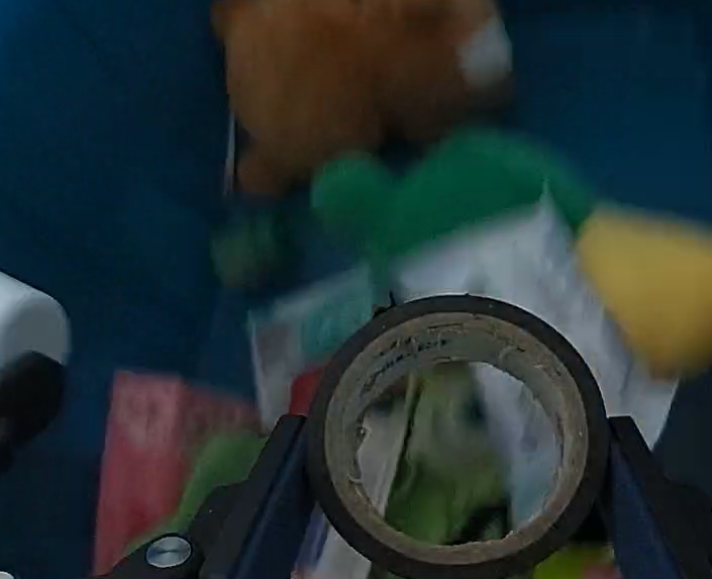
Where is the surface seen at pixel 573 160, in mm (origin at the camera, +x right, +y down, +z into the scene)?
(128, -77, 350)

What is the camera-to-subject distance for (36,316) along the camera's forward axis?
0.132m

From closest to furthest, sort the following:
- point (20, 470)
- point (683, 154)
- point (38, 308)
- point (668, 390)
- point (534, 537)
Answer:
point (534, 537) < point (38, 308) < point (668, 390) < point (20, 470) < point (683, 154)

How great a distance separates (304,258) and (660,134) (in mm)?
230

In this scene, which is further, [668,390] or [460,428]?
[460,428]

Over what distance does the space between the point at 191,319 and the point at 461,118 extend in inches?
7.75

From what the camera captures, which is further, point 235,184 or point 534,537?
point 235,184

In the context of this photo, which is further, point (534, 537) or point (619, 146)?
point (619, 146)

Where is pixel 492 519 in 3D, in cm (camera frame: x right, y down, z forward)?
(5.7, 10.1, 25.5)

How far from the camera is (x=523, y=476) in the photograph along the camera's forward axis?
7.54 inches

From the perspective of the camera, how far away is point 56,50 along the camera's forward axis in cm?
26.5

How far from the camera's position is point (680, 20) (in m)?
0.362

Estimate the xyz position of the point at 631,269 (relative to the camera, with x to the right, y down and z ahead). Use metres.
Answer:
(0.099, -0.007, 0.209)

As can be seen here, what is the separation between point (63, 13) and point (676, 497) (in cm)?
31.7

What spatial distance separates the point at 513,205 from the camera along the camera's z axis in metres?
0.243

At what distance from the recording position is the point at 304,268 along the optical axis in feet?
1.226

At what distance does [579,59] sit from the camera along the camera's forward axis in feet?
1.226

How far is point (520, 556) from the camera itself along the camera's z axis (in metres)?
0.103

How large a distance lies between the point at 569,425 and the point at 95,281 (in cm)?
25.8

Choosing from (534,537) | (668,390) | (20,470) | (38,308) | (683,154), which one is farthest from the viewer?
(683,154)

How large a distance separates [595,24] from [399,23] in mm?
163

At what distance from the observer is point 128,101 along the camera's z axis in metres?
0.317

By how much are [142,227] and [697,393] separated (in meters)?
0.307
